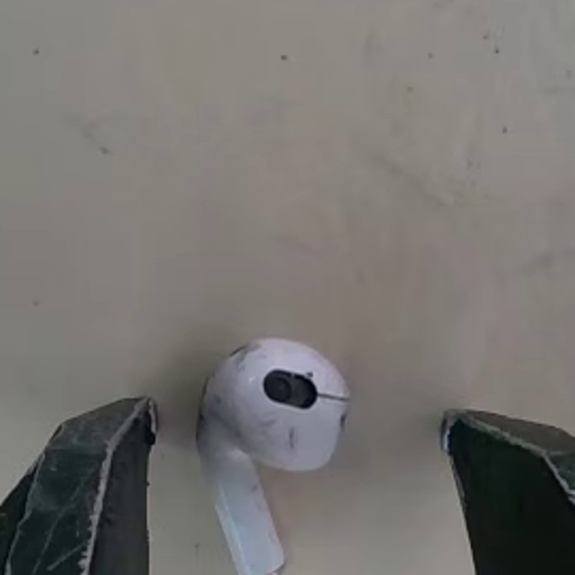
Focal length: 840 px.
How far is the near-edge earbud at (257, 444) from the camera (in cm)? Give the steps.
Physical span ≈ 2.4 cm
Opposite edges: (222, 524), (303, 344)
Apparent span = √((303 − 222)² + (524 − 344)²) = 197 px
Depth = focal length × physical span ÷ apparent span = 840 × 2.4 ÷ 197 = 10.2 cm
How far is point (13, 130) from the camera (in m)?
0.093
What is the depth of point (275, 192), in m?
0.094
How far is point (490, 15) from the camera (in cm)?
9.0
